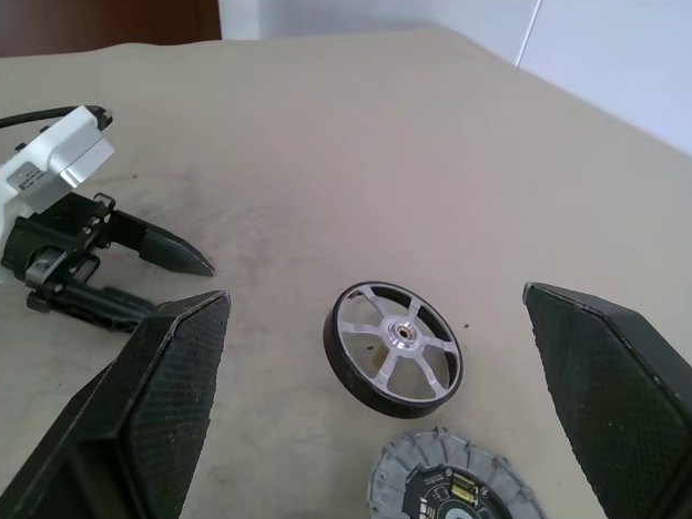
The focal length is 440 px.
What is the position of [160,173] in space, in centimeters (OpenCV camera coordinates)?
(-14.9, -6.9, 34.7)

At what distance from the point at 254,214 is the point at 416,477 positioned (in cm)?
21.0

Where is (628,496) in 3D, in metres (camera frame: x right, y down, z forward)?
(0.043, 0.036, 0.066)

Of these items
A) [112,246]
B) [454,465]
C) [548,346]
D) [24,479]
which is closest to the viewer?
[24,479]

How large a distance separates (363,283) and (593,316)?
185 mm

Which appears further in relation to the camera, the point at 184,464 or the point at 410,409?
the point at 410,409

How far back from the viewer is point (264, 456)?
0.202m

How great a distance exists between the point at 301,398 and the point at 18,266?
15.4cm

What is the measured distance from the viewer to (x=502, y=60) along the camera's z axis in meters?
0.669

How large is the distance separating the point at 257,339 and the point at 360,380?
2.55 inches

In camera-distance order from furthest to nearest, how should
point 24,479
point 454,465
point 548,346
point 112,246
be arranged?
point 112,246, point 454,465, point 548,346, point 24,479

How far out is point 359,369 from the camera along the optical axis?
0.224 m

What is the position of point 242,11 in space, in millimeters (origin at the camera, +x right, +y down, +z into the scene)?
(-207, -493, 858)

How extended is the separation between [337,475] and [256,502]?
0.122ft

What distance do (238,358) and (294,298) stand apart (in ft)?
0.171

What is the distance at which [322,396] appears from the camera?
226 millimetres

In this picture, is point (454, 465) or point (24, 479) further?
point (454, 465)

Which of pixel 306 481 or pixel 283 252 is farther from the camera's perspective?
pixel 283 252

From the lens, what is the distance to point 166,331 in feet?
0.235

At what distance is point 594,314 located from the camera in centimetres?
7.7

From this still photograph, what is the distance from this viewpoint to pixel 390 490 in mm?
183

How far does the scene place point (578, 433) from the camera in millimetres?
78

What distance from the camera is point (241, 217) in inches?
12.56
